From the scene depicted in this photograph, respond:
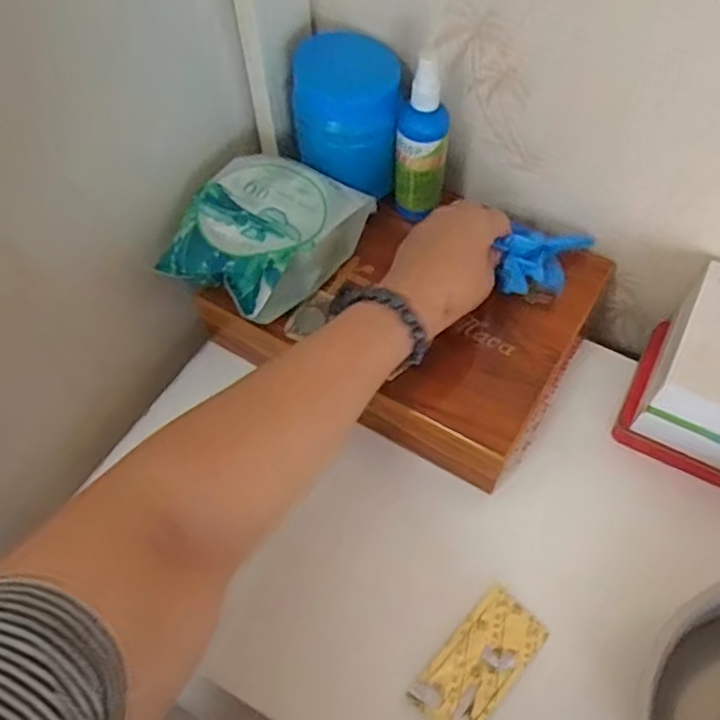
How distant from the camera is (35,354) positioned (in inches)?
15.95

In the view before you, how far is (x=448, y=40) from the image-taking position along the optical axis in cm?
47.1

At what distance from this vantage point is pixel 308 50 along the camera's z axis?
49.5 cm

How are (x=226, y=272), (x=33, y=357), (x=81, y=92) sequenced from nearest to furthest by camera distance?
(x=81, y=92) → (x=33, y=357) → (x=226, y=272)

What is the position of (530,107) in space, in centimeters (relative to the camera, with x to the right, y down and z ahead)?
(12.8, -18.8, 47.7)

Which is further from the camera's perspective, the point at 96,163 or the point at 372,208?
the point at 372,208

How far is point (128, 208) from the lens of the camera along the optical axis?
1.463ft

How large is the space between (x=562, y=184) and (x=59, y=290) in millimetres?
380

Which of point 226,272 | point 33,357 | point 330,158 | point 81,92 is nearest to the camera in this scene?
point 81,92

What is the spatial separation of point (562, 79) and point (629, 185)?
9.5 centimetres

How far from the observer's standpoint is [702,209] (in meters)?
0.457

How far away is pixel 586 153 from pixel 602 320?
0.166 meters

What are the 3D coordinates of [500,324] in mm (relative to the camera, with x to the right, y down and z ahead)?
(112, -28, 492)

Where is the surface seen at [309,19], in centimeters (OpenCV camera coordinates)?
(-3.7, -26.1, 51.2)

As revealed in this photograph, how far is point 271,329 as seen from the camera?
480 millimetres

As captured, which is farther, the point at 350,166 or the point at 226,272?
the point at 350,166

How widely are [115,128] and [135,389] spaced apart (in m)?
0.229

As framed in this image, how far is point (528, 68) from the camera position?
0.457 metres

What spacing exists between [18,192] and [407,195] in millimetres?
308

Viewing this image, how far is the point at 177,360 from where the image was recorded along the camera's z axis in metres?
0.602

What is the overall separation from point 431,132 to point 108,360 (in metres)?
0.301

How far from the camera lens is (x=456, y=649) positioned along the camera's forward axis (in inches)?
16.43

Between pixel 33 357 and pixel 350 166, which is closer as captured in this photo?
pixel 33 357
